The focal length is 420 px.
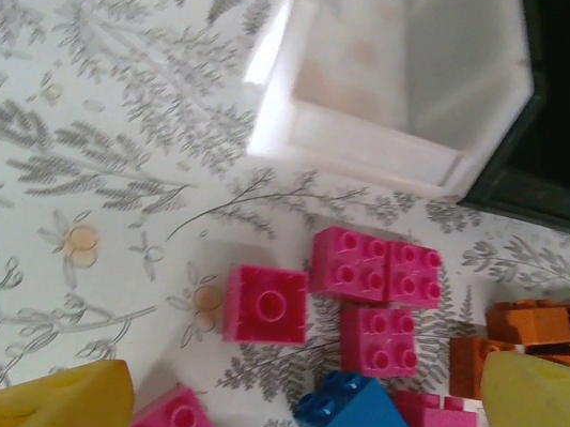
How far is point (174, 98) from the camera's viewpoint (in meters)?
0.208

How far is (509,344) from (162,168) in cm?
20.7

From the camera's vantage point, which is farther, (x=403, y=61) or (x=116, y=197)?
(x=403, y=61)

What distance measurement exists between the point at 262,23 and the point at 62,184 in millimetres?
142

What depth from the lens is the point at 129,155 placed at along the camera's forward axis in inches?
7.57

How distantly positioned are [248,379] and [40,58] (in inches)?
6.70

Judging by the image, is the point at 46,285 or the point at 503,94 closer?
the point at 46,285

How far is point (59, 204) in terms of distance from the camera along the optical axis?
175mm

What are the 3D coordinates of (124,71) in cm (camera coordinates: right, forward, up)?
(-7.7, 20.2, 6.8)

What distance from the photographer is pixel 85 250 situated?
0.174 meters

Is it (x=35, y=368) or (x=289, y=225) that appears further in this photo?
(x=289, y=225)

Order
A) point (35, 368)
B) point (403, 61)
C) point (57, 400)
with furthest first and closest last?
1. point (403, 61)
2. point (35, 368)
3. point (57, 400)

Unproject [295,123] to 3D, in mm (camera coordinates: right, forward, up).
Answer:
(5, 183, 39)

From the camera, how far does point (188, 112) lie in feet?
0.686

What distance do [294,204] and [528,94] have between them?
12.5 centimetres

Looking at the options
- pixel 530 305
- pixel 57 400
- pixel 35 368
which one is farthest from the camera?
pixel 530 305

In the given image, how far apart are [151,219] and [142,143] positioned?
0.037 m

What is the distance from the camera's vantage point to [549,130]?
0.302 m

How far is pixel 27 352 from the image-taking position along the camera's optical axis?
0.513 ft

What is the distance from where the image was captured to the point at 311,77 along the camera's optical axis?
0.243 m

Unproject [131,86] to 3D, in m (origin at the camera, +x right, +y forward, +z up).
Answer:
(-0.073, 0.202, 0.061)

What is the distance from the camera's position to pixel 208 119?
21.2 centimetres

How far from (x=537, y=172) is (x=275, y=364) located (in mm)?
241
